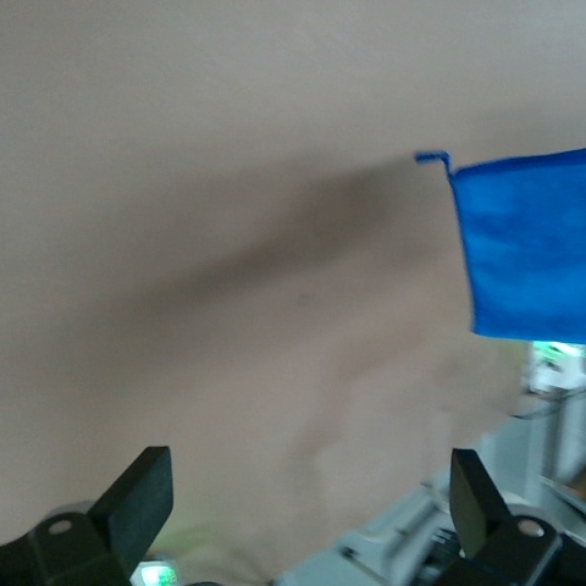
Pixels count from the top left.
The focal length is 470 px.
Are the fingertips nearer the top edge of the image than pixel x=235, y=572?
Yes.
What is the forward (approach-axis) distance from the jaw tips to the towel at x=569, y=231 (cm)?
About 25.4 centimetres.
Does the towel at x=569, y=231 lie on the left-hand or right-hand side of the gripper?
Right, judging by the image.
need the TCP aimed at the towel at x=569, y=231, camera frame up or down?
Head up to aim at the towel at x=569, y=231.
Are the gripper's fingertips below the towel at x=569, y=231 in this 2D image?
Yes.
